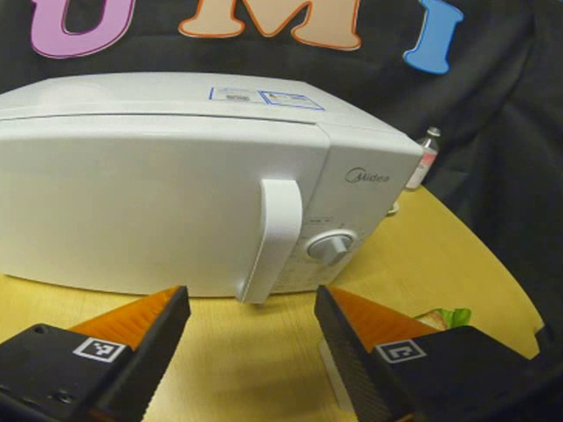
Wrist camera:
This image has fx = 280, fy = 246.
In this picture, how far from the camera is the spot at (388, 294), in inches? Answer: 13.4 inches, roughly.
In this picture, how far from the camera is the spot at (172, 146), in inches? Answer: 5.4 inches, roughly.
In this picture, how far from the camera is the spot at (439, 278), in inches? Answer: 14.9 inches, roughly.
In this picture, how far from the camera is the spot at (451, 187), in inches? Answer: 30.8 inches, roughly.
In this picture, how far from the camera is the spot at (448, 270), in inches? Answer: 15.5 inches, roughly.
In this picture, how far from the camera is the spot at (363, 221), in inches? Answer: 8.4 inches, roughly.
